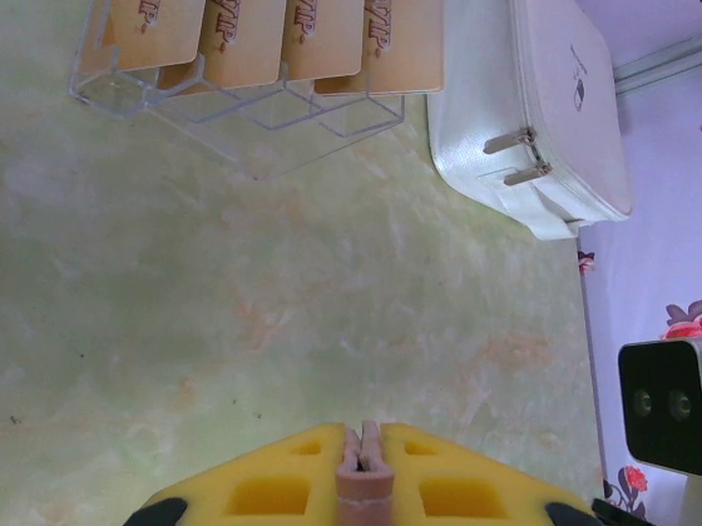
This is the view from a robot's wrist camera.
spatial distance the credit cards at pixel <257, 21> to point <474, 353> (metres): 0.311
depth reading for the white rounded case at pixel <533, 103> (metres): 0.356
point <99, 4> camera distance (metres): 0.221
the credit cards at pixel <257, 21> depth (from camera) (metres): 0.207
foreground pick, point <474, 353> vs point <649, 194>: point <474, 353>
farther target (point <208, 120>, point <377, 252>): point <377, 252>
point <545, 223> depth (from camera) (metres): 0.454
